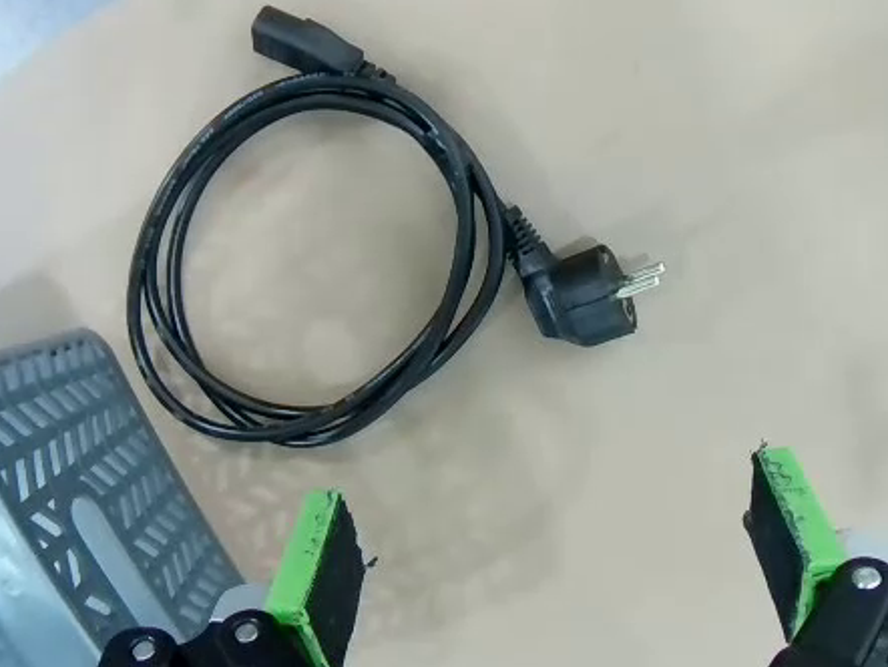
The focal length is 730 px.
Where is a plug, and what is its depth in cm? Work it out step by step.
Pixel: (579, 294)
Edges: (548, 335), (581, 251)
Apparent size = √((581 - 548)² + (335 - 251)²) = 90 px
True size ≈ 3.6 cm
Depth = focal length · true size / apparent size = 730 · 3.6 / 90 = 29.2 cm
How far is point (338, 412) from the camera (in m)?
0.28
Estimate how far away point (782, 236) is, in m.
0.31
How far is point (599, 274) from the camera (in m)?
0.28
